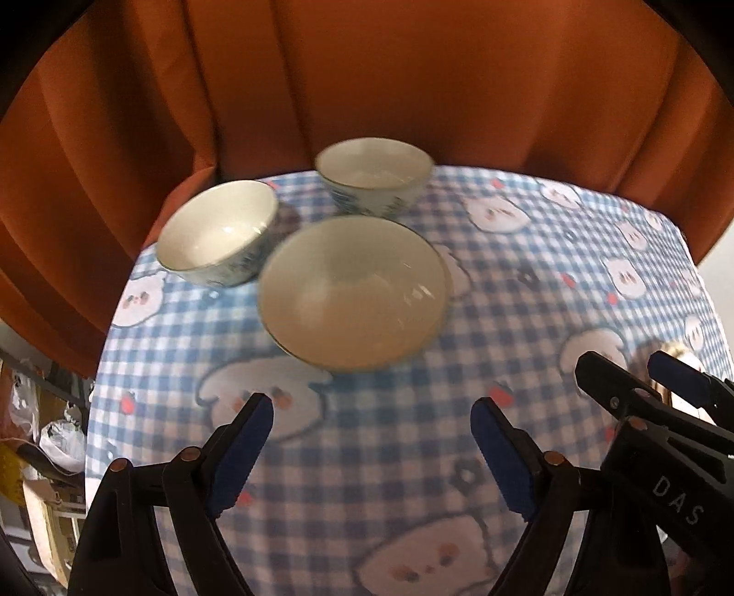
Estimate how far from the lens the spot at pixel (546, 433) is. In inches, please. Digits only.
8
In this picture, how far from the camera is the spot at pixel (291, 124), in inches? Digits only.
12
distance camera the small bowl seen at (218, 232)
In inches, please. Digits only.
10
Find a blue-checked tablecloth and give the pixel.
(390, 482)
